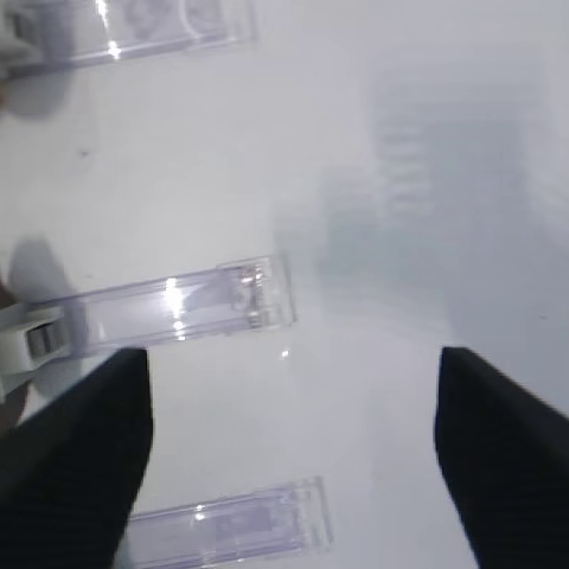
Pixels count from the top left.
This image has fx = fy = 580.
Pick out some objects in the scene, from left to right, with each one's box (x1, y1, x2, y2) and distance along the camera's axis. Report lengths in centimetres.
1. clear plastic strip: [9, 0, 255, 77]; 29.5 cm
2. clear plastic strip: [30, 257, 294, 358]; 30.9 cm
3. clear plastic strip: [124, 478, 332, 569]; 32.3 cm

